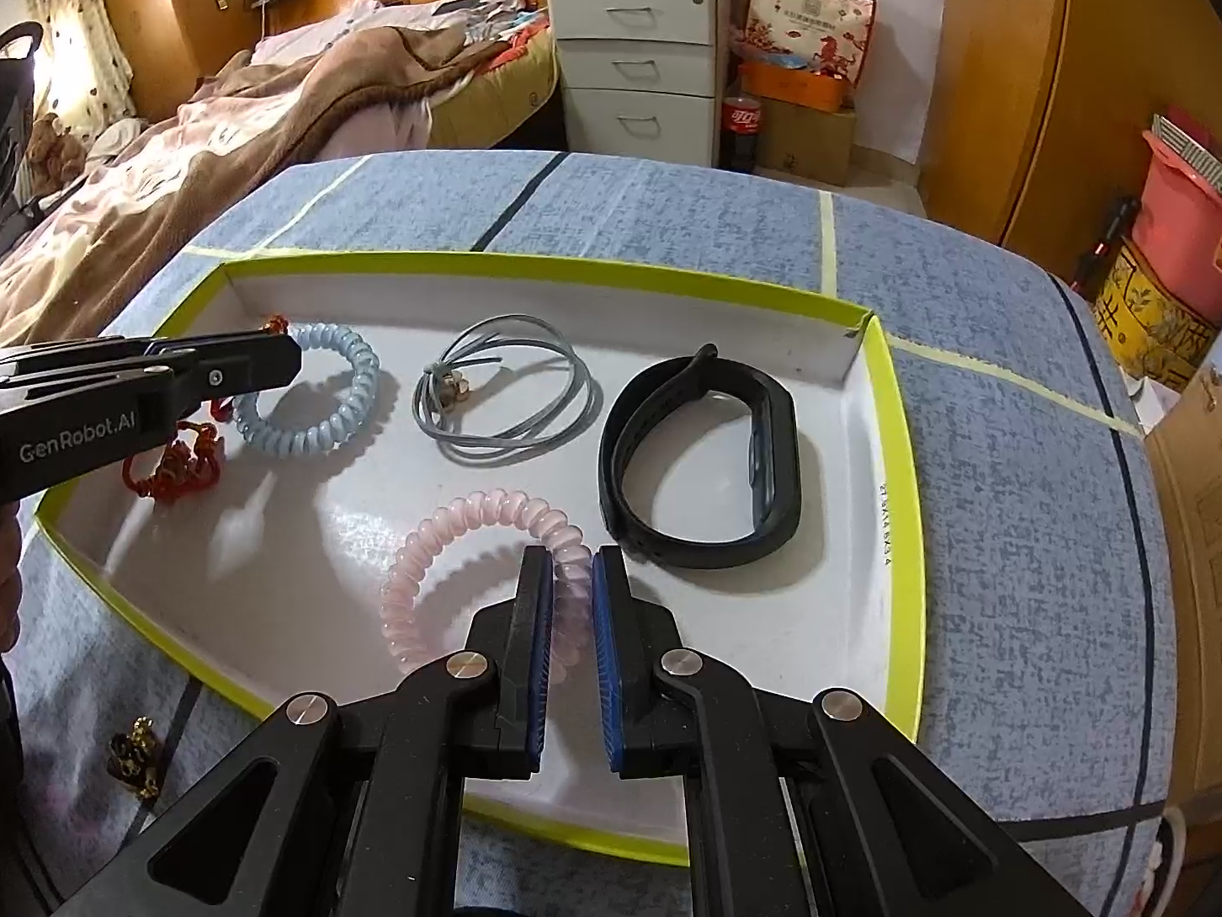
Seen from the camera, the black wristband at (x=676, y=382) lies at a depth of 14.6 cm.
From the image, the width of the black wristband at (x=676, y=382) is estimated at 5.2 cm.
